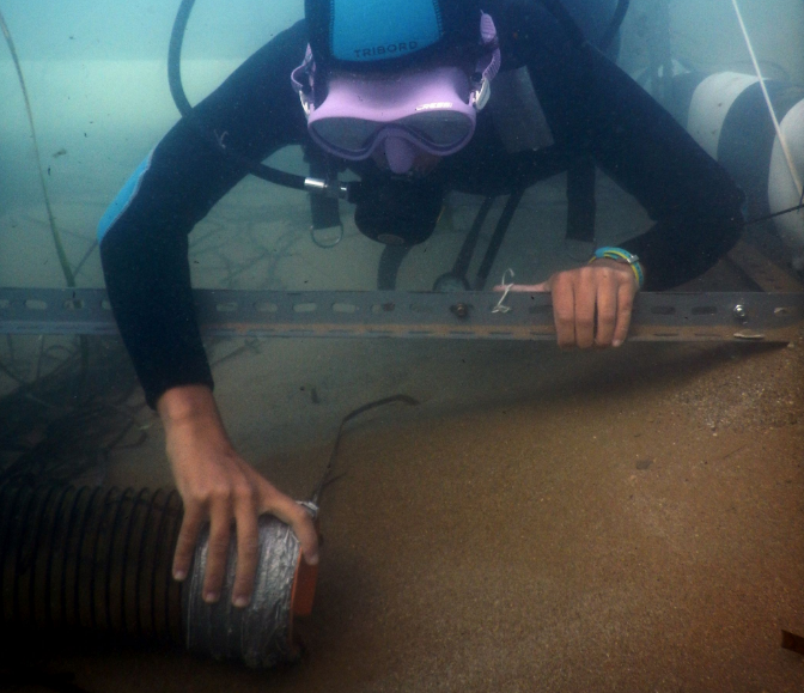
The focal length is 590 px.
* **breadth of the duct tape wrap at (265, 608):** 103 millimetres
